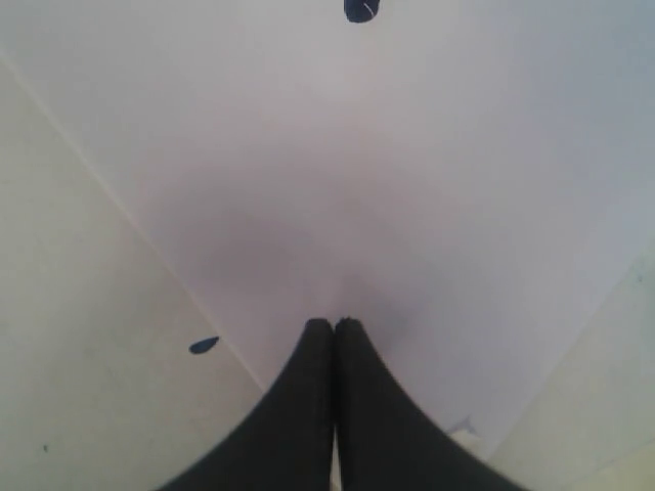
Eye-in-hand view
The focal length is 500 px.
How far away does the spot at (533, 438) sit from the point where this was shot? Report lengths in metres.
The spot at (533, 438) is at a depth of 0.145 metres.

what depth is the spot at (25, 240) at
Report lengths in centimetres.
Looking through the camera, the spot at (25, 240) is about 11.8 centimetres away.

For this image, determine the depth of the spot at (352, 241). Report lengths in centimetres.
From the viewpoint of this photo, the spot at (352, 241) is 14.4 centimetres away.

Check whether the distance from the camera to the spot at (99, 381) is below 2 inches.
No

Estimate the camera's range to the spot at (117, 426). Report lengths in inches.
The estimated depth of the spot at (117, 426) from the camera is 4.5 inches.

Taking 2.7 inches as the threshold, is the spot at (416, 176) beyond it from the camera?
Yes

